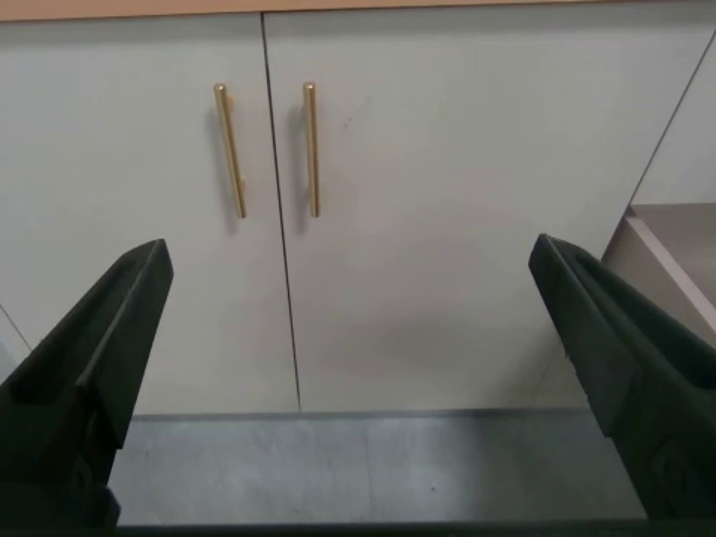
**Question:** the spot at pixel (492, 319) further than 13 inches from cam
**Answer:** Yes.

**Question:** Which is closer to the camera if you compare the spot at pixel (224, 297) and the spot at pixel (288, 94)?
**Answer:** The spot at pixel (288, 94).

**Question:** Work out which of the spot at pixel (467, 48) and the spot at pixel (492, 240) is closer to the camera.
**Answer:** The spot at pixel (467, 48).

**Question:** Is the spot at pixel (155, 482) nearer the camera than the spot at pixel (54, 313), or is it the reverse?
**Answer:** The spot at pixel (54, 313).

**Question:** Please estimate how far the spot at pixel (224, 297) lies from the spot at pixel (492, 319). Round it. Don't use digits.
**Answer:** Fifteen inches.

